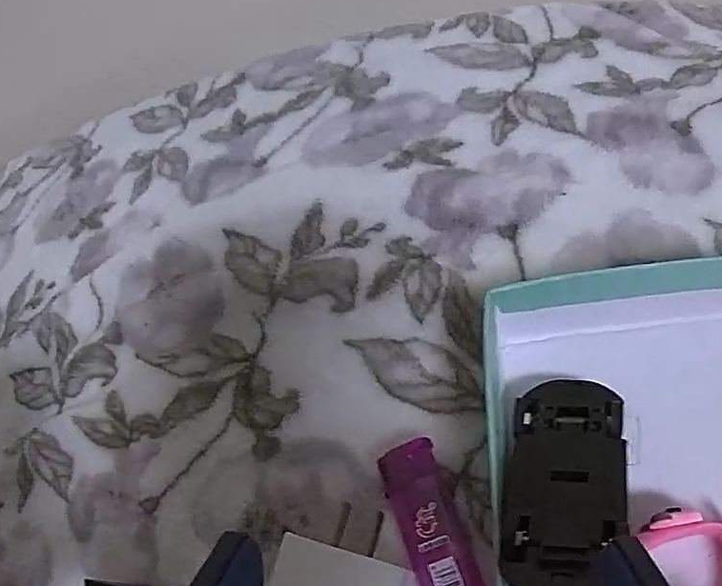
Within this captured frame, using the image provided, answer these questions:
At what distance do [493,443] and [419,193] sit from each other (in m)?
0.13

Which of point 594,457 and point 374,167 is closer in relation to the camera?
point 594,457

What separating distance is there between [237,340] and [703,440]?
0.612ft

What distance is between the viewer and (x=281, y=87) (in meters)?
0.34

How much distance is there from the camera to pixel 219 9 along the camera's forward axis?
1.149 feet

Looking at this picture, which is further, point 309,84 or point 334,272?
point 309,84

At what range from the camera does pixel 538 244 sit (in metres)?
0.22

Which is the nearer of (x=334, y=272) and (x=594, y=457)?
(x=594, y=457)

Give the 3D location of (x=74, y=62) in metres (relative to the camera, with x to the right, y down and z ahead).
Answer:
(-0.217, -0.180, 0.383)

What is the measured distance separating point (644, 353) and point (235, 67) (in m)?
0.32

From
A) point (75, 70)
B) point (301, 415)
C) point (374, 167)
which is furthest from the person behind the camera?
point (75, 70)

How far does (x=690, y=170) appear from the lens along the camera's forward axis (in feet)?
0.73

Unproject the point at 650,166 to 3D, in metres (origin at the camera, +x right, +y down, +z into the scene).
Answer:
(0.122, -0.059, 0.228)

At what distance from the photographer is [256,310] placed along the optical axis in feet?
0.83

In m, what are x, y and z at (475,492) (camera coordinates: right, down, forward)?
(0.037, 0.065, 0.183)

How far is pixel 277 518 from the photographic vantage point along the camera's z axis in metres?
0.20

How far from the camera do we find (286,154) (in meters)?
0.30

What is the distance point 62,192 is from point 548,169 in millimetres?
319

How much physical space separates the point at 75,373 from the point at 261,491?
5.12 inches

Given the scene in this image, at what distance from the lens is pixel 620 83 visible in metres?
0.26

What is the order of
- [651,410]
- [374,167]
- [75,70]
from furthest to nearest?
[75,70] > [374,167] > [651,410]

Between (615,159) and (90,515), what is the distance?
0.914 feet

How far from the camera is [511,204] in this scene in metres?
0.24
